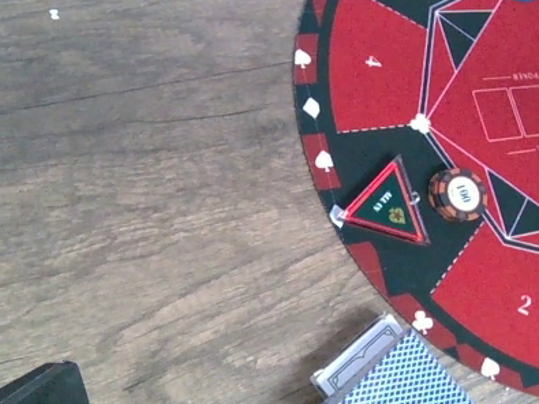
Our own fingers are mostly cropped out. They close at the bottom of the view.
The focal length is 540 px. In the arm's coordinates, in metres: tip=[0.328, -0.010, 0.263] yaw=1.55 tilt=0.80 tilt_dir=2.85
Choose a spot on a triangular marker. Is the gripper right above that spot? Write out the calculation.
Triangular marker: pixel (385, 204)
Where the gripper would land: (223, 383)
Gap right in the picture ≈ 0.107 m
Gap up in the picture ≈ 0.122 m
Picture right, in the arm's axes = (cos(yaw), sin(yaw)) = (cos(1.55), sin(1.55)) = (0.021, 1.000)
Picture up, in the arm's axes = (-sin(yaw), cos(yaw)) = (-1.000, 0.021)
Move = gap right × picture right + gap up × picture up = 0.107 × (0.021, 1.000) + 0.122 × (-1.000, 0.021) = (-0.120, 0.110) m
Goal = tip + move = (0.328, -0.010) + (-0.120, 0.110) = (0.208, 0.100) m
Length of the move = √((-0.120)² + 0.110²) = 0.163 m
Lined up (within 0.02 m)? 0.163 ≥ 0.02, so no
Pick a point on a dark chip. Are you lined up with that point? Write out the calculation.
Dark chip: pixel (456, 195)
Where the gripper would land: (223, 383)
Gap right in the picture ≈ 0.160 m
Gap up in the picture ≈ 0.130 m
Picture right, in the arm's axes = (cos(yaw), sin(yaw)) = (cos(1.55), sin(1.55)) = (0.021, 1.000)
Picture up, in the arm's axes = (-sin(yaw), cos(yaw)) = (-1.000, 0.021)
Move = gap right × picture right + gap up × picture up = 0.160 × (0.021, 1.000) + 0.130 × (-1.000, 0.021) = (-0.127, 0.163) m
Goal = tip + move = (0.328, -0.010) + (-0.127, 0.163) = (0.201, 0.153) m
Length of the move = √((-0.127)² + 0.163²) = 0.207 m
Lined up (within 0.02 m)? 0.207 ≥ 0.02, so no
